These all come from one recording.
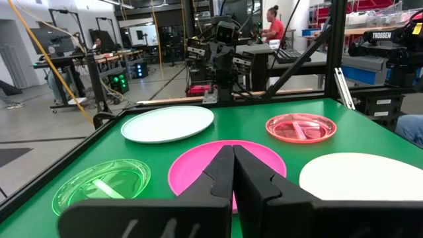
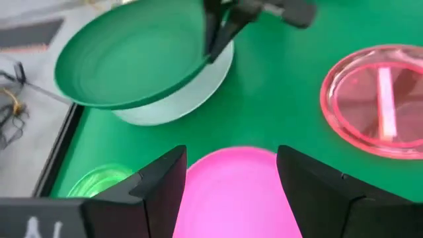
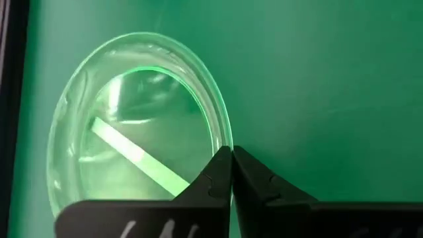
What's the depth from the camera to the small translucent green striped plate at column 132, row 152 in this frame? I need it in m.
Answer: Its depth is about 0.14 m.
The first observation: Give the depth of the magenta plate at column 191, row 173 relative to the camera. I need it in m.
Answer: About 0.39 m.
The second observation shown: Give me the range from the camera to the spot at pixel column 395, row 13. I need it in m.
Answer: About 0.30 m.
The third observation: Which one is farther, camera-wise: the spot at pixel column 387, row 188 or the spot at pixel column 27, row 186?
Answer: I think the spot at pixel column 27, row 186.
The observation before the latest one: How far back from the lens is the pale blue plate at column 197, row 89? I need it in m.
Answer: Somewhere near 0.34 m.
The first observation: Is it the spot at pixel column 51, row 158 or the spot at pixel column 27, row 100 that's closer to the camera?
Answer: the spot at pixel column 51, row 158
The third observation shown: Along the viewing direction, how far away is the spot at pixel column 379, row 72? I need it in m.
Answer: Close to 0.09 m.
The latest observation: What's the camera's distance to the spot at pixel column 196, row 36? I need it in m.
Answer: I'd estimate 0.13 m.
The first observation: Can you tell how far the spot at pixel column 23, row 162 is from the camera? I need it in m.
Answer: That's 2.36 m.
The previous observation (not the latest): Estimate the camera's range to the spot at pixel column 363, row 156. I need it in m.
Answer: I'd say 0.24 m.
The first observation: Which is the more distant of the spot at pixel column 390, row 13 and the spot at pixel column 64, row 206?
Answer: The spot at pixel column 390, row 13 is further.
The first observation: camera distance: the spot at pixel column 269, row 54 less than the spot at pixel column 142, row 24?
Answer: Yep.
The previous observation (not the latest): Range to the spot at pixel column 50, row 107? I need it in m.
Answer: About 2.00 m from the camera.
